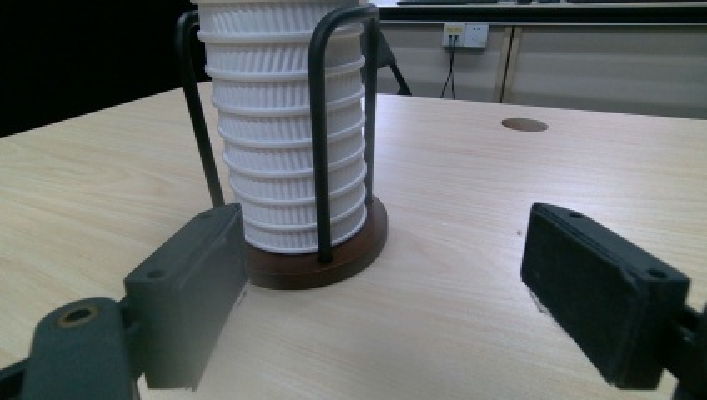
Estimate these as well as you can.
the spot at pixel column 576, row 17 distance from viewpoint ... 101.7 cm
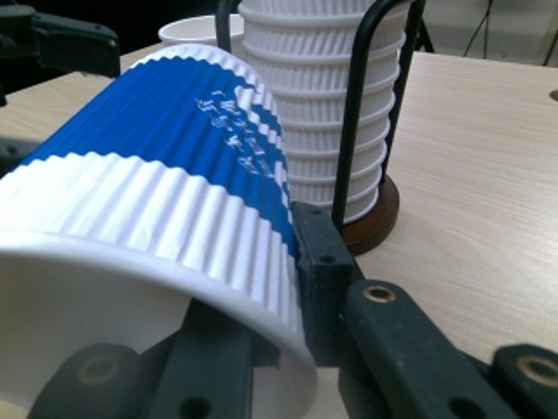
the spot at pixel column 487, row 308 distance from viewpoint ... 18.9 cm
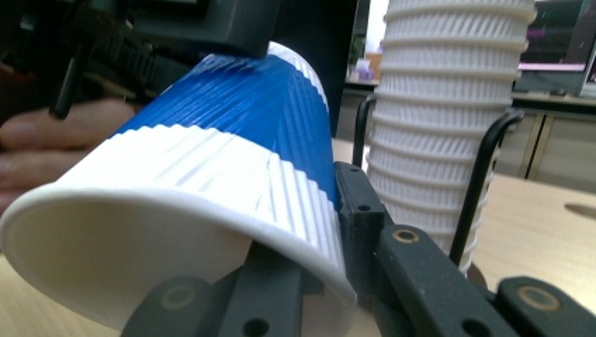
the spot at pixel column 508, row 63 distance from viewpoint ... 15.4 cm
